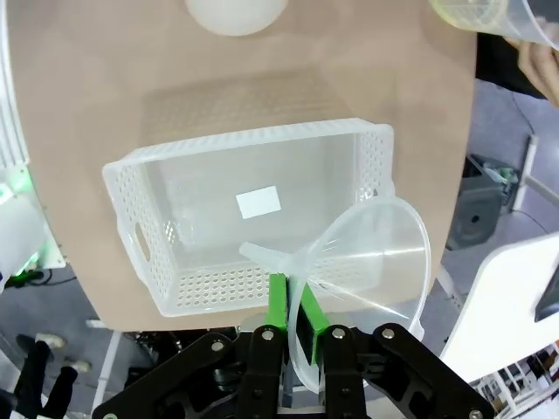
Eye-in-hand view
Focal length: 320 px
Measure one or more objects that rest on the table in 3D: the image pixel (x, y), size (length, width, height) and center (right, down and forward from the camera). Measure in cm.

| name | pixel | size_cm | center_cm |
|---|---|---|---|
| white plastic basket | [184, 209] | [30.6, 21.0, 7.4] | [-3.5, 1.0, 36.3] |

